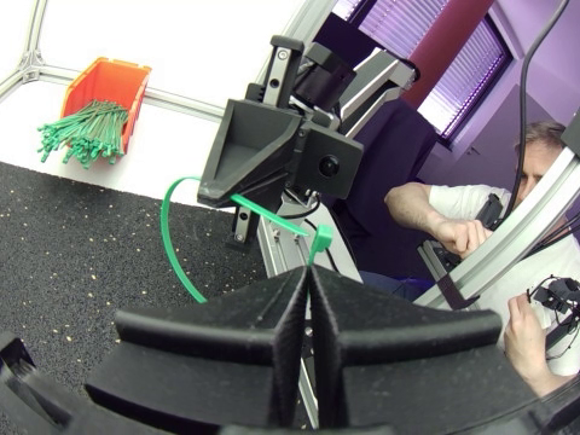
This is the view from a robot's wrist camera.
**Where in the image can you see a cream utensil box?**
I can't tell, because I don't see any cream utensil box.

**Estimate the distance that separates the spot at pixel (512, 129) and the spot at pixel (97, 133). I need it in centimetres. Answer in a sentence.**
I get 393 centimetres.

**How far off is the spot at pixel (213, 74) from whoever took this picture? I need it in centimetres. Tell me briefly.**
Roughly 66 centimetres.

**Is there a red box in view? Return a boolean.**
true

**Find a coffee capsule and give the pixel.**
No coffee capsule in view, so I can't say.

